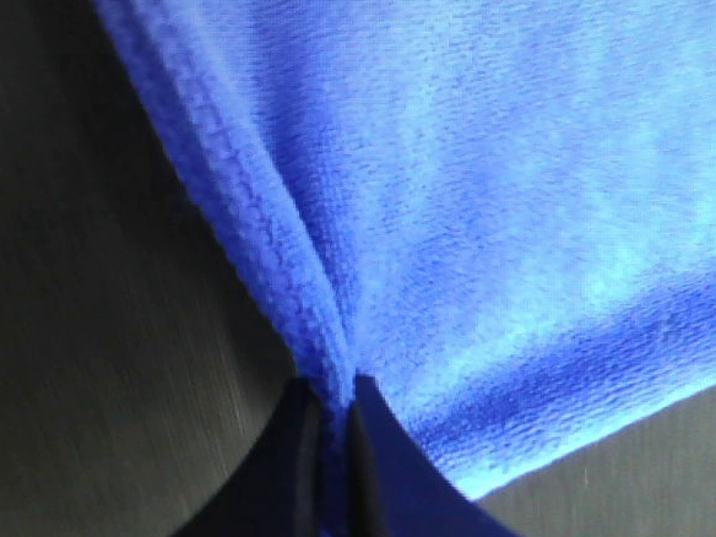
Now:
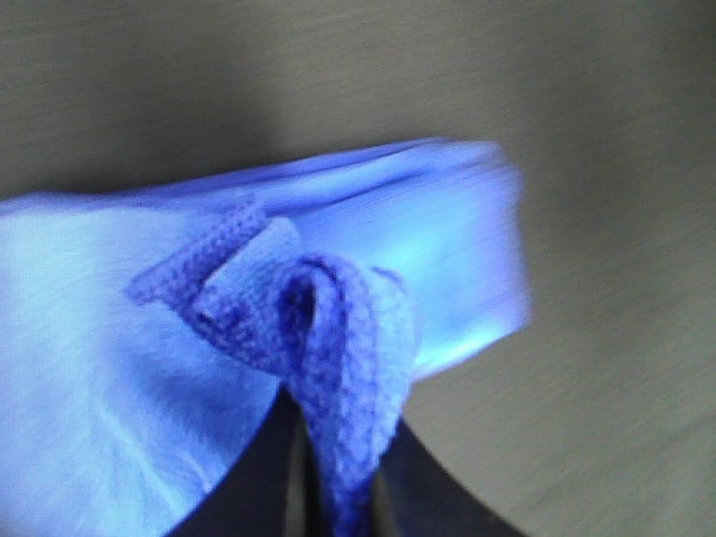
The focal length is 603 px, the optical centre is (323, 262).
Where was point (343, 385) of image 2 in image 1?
moved
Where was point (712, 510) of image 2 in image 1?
out of view
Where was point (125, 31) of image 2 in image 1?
out of view
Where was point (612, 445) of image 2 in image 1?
out of view
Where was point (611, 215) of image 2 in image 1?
out of view
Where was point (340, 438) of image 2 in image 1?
moved
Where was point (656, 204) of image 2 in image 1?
out of view
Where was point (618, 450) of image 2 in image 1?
out of view
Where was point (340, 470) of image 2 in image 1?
moved
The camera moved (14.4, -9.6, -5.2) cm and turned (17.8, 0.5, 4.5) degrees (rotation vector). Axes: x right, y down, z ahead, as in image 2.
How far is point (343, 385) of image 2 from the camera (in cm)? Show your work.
Match in image 1: it moved, so can't triangulate
Estimated depth ≈ 8.7 cm
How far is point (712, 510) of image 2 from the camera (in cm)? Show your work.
Match in image 1: out of view, so can't triangulate
Estimated depth ≈ 32.3 cm
